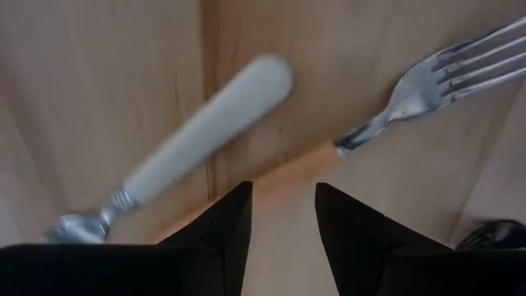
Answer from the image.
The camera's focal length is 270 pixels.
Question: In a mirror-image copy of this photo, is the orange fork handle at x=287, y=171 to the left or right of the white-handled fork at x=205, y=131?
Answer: Left

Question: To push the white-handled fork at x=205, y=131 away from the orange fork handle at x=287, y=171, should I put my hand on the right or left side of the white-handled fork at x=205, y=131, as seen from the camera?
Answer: Right

